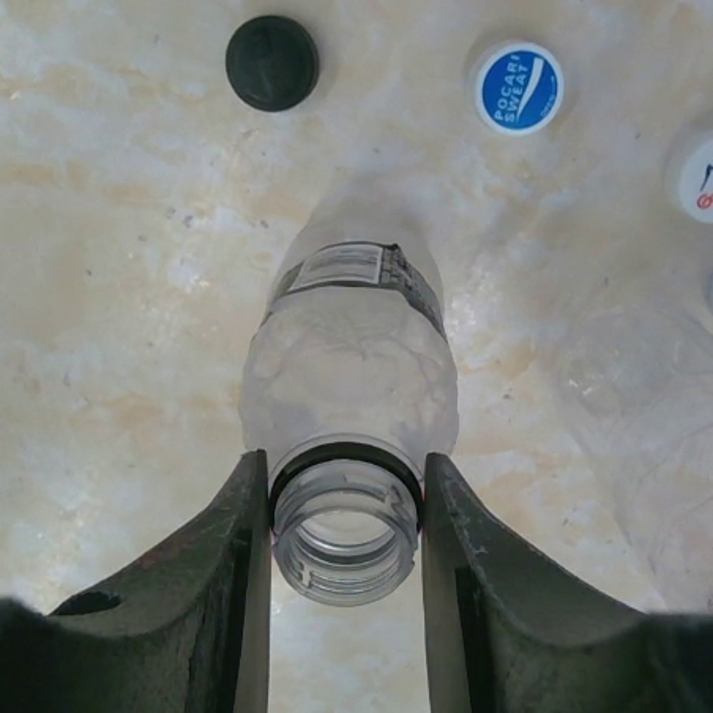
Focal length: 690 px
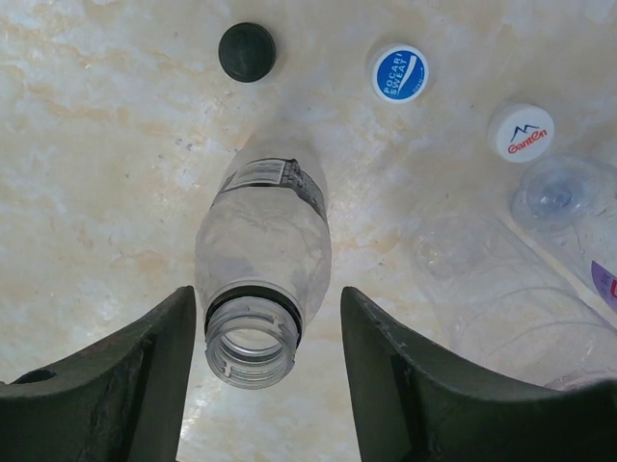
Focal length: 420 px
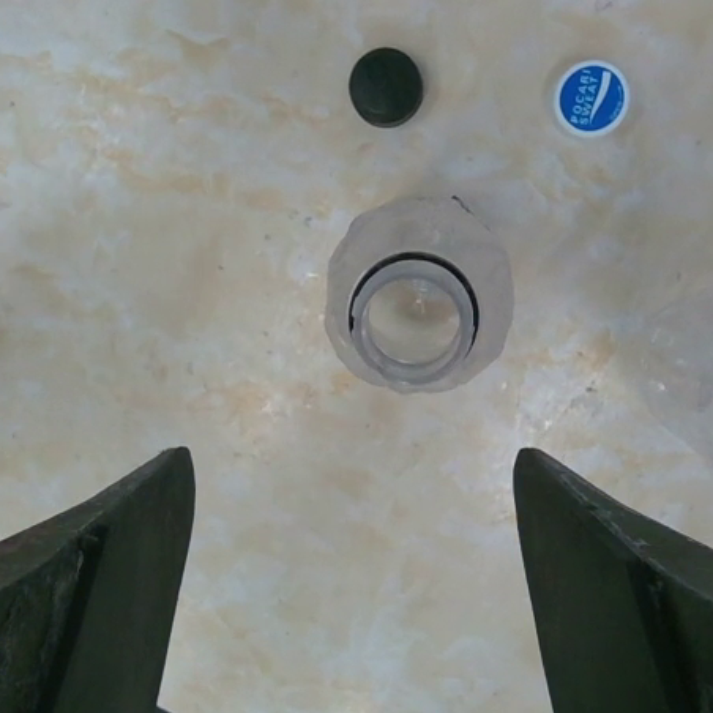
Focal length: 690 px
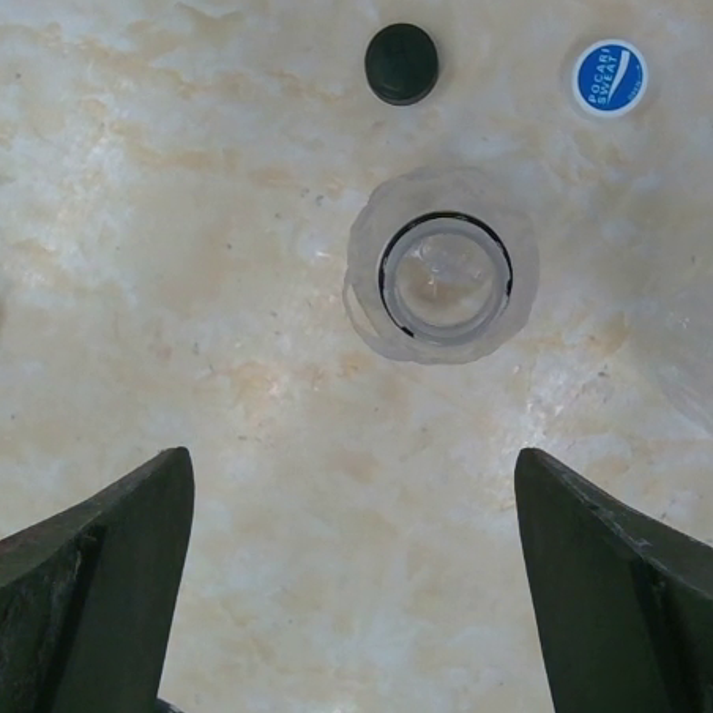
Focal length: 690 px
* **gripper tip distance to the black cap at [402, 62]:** 7.3 inches
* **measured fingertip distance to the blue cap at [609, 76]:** 7.8 inches
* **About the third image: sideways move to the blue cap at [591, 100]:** Right: 3.5 inches
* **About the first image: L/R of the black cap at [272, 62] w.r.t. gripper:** Left
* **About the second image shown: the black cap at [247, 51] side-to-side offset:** Left: 0.5 inches
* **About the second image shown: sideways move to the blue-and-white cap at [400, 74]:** Right: 2.6 inches
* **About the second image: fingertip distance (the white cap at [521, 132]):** 6.9 inches
